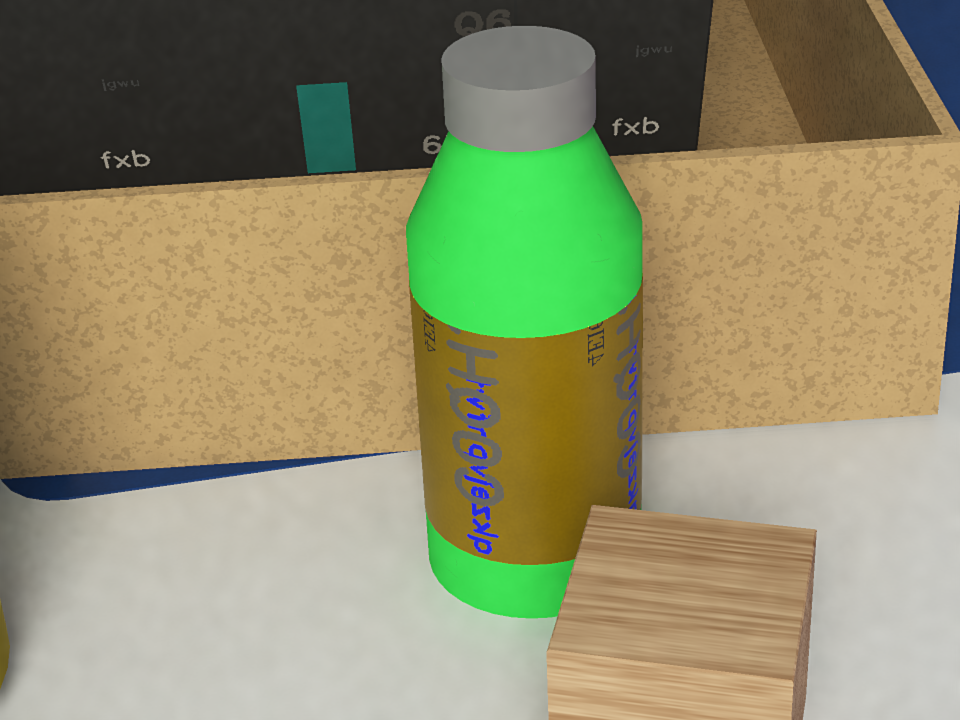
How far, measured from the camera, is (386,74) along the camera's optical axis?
53.7cm

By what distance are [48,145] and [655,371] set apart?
0.616 feet

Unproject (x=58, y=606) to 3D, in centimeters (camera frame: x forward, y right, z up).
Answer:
(44.3, -9.4, -5.5)

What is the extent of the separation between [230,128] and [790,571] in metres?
0.24

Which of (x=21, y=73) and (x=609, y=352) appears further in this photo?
(x=21, y=73)

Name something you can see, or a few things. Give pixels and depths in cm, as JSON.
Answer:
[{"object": "bottle", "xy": [523, 322], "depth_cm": 39.1}]

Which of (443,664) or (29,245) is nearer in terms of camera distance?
(443,664)

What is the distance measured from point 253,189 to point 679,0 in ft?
0.46

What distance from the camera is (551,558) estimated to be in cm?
42.4

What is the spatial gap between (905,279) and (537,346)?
0.12m

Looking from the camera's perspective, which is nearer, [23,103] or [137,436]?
[137,436]

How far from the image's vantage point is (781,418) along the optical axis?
488 mm

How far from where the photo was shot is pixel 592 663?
1.172ft

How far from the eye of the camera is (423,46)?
1.737ft

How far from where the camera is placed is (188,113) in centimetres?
54.4

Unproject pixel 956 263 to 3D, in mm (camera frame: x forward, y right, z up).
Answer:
(550, 132, 27)

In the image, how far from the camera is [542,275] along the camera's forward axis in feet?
1.27

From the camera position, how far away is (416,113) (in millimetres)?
550
